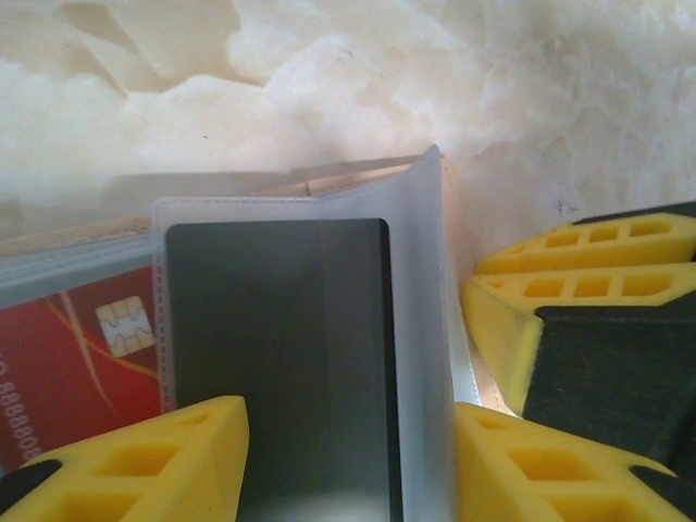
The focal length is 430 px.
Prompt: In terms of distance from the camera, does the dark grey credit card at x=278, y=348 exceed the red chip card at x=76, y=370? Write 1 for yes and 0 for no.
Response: 1

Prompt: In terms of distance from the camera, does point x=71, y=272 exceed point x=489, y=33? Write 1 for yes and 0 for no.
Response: 0

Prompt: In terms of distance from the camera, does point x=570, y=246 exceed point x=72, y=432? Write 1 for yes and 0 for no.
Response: 1

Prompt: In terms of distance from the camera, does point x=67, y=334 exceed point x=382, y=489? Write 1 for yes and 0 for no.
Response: 0

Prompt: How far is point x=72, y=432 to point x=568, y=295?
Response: 12.2 cm

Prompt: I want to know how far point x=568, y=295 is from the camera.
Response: 11.3 cm

